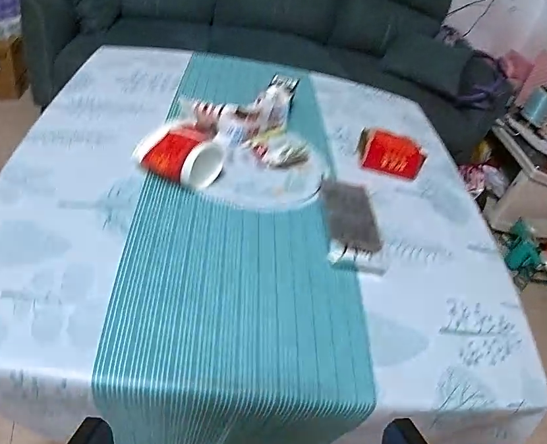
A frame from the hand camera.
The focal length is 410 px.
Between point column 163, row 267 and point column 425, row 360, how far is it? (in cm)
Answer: 25.9
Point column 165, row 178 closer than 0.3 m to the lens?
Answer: nope
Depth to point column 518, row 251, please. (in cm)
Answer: 157.8
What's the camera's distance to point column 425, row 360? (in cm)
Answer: 35.1
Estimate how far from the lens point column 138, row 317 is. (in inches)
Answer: 12.3
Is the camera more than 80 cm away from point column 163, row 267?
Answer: nope
